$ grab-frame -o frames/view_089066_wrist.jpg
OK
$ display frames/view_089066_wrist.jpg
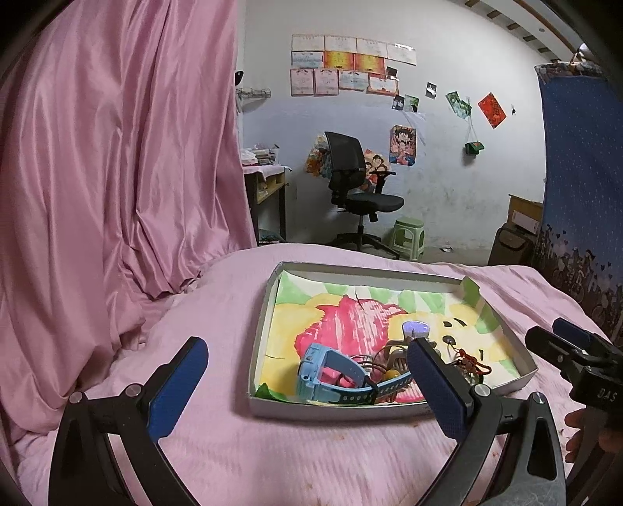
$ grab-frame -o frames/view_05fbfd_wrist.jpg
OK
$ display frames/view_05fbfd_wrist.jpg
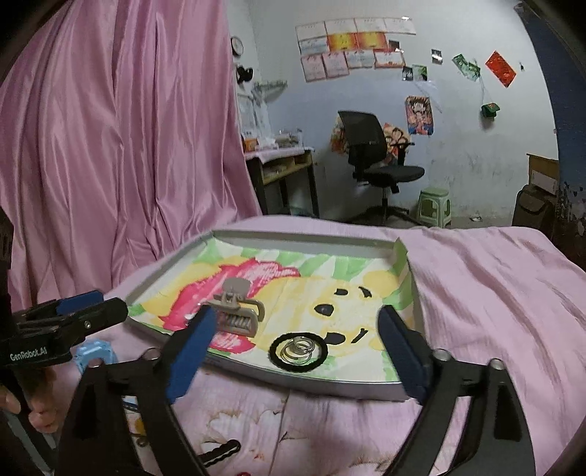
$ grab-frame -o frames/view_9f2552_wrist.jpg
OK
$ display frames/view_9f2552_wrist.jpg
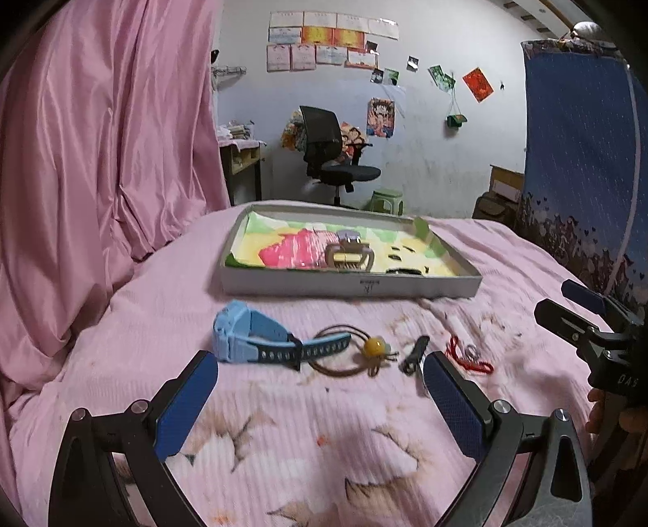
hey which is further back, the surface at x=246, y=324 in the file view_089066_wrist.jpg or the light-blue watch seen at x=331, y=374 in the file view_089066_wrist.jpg The surface at x=246, y=324 in the file view_089066_wrist.jpg is the farther one.
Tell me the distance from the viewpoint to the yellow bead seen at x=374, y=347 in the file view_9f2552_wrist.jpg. Maybe 19.3 centimeters.
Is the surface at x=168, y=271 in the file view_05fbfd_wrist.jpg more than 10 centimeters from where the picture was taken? yes
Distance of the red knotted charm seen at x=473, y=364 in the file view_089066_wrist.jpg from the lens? Roughly 22.3 centimeters.
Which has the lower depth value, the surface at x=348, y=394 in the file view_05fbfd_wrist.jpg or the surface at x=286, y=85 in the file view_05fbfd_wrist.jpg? The surface at x=348, y=394 in the file view_05fbfd_wrist.jpg is nearer the lens.
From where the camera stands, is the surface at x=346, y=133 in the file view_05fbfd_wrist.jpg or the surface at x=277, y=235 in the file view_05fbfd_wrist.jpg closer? Should be the surface at x=277, y=235 in the file view_05fbfd_wrist.jpg.
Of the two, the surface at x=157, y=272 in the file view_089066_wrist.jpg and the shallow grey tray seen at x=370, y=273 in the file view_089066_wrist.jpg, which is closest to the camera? The shallow grey tray seen at x=370, y=273 in the file view_089066_wrist.jpg.
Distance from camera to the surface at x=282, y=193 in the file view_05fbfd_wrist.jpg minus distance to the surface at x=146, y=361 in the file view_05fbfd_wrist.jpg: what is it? The surface at x=282, y=193 in the file view_05fbfd_wrist.jpg is farther by 210.0 centimeters.
